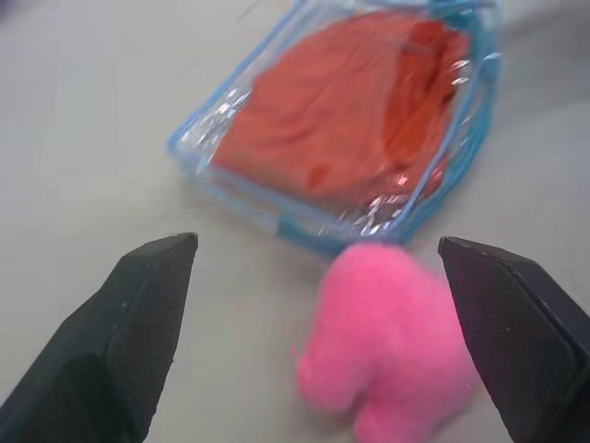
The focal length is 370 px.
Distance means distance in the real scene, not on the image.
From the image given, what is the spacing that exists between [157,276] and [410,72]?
25.5cm

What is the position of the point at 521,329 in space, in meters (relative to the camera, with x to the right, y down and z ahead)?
(0.042, 0.020, 0.067)

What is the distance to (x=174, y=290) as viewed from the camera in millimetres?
83

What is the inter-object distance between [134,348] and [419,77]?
0.266 meters

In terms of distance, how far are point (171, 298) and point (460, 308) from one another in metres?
0.069

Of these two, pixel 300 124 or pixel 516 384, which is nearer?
pixel 516 384

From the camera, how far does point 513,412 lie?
6.8cm

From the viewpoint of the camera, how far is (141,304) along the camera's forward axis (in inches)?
2.59

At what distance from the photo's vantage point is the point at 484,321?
78 mm

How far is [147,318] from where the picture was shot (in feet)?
0.223

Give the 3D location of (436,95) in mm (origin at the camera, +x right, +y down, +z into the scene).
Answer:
(100, -90, 256)

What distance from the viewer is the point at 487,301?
7.8cm

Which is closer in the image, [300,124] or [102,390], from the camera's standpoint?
[102,390]

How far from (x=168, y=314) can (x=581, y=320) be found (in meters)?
0.078

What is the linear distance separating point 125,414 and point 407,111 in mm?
243

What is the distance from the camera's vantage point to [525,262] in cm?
7.5

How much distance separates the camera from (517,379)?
6.8cm

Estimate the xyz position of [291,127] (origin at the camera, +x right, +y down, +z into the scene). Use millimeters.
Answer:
(-2, -68, 261)

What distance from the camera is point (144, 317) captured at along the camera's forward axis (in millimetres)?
67

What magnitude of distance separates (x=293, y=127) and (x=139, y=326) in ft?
0.708
